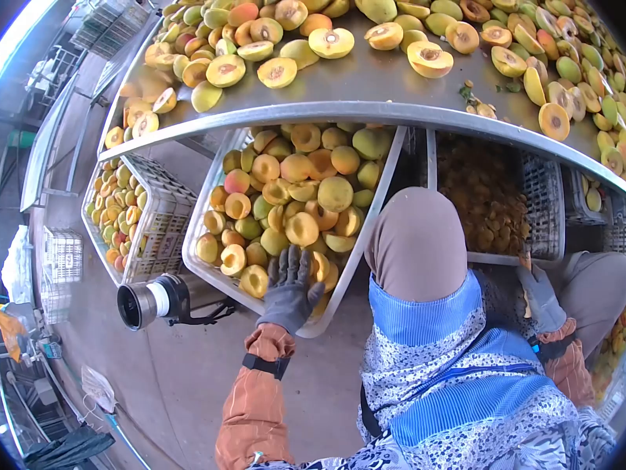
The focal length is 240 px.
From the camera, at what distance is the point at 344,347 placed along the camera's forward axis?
0.689m

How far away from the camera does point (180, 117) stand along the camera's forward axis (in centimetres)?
37.5

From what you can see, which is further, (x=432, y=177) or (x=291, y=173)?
(x=291, y=173)

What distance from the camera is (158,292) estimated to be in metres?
0.456

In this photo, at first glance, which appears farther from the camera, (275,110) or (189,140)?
(189,140)

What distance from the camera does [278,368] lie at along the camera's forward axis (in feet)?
1.073

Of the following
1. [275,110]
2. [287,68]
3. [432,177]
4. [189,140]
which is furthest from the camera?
[189,140]

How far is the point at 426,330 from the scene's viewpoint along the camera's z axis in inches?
10.15

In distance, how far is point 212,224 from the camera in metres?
0.501

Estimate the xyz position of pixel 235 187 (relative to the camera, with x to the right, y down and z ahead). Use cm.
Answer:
(-16.2, -10.0, 48.2)

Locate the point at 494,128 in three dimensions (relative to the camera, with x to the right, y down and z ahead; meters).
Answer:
(0.210, -0.124, 0.197)

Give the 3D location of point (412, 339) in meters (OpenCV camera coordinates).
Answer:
(0.127, 0.131, 0.267)

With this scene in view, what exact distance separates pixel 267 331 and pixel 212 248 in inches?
9.67

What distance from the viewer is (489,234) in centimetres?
45.2

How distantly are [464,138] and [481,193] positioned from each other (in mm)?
192

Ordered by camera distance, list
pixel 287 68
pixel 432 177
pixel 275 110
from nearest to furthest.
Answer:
pixel 275 110 → pixel 287 68 → pixel 432 177

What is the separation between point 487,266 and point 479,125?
0.545 m

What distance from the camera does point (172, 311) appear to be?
48.6cm

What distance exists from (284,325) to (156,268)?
60.1 cm

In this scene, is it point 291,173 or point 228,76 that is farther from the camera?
point 291,173

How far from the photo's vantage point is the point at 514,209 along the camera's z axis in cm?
46.2

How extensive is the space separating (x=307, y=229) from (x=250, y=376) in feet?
0.876

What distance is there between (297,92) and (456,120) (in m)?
0.238
